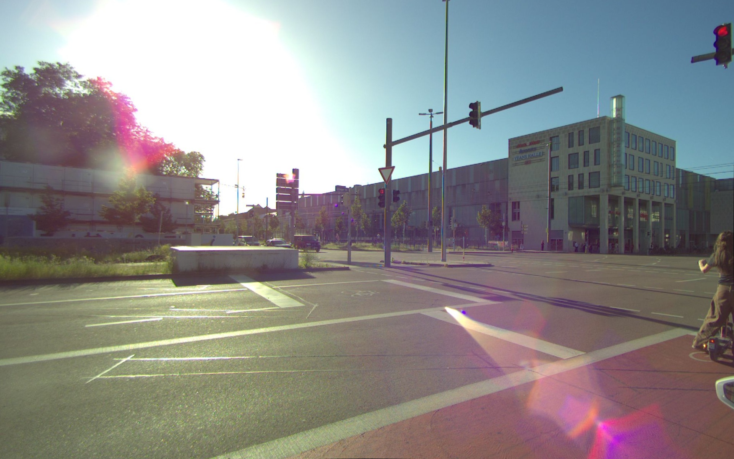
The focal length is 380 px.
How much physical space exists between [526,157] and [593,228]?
19.7 metres

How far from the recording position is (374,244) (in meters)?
47.0

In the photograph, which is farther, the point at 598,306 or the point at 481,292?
the point at 481,292

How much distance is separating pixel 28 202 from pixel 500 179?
71.6 metres

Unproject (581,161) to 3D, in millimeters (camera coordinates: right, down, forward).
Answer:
(35454, -11446, 63078)

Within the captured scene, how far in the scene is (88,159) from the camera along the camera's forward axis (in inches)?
1950

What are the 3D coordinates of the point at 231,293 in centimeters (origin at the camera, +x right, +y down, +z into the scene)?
(-302, 129, 822)

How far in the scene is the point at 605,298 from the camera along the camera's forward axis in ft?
28.4

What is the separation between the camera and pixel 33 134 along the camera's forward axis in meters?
46.3

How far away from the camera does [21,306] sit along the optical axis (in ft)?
21.8

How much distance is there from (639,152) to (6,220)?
89040mm

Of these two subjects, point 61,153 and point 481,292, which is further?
point 61,153

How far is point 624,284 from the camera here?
11.3 m

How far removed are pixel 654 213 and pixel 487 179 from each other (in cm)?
3066

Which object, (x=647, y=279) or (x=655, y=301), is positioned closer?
(x=655, y=301)

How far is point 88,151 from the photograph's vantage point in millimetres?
49847

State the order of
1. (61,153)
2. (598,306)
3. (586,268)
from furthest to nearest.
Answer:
(61,153)
(586,268)
(598,306)

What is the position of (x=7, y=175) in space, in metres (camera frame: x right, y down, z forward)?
(-35.51, -5.31, 36.91)

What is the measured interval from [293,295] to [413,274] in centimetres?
542

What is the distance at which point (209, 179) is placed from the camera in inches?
1954

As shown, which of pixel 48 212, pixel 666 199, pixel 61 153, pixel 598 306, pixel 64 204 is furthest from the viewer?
pixel 666 199

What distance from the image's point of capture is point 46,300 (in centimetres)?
716

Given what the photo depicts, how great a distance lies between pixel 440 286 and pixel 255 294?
4714 mm
